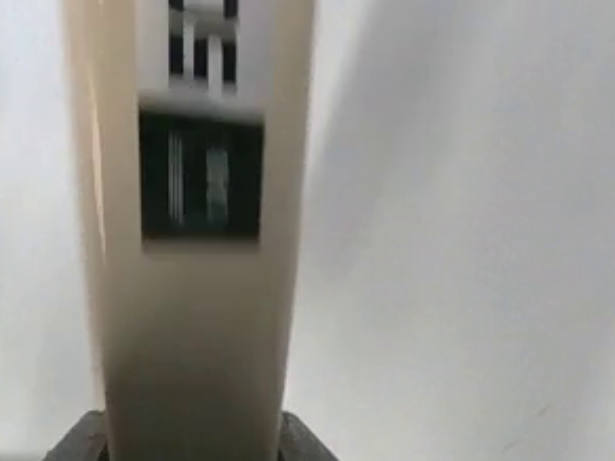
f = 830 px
Give the depth of the stapler at (186,249) relative to the camera. Give it in centimeters.

9.8 cm

How far does the camera sit from the point at (432,144) in centimeters?

30.0 cm

Please tell me whether the point at (264,68) or the point at (470,121) is farther from the camera.

the point at (470,121)

From where this photo was taken, how far away is the point at (335,104) in centimeters?

32.3 cm

what is distance of the point at (13,247) to the camera
Give it in centimeters.

38.4 cm

Looking at this photo, what's the depth of the point at (91,361) in centimeters?

34.4 cm

If you stretched a string from the stapler at (186,249) straight to the point at (439,112), how long would it be in centimeters?

21.7 cm

how far away is the point at (439,112) from the camera in this shot
Give it in centimeters.

30.2 cm

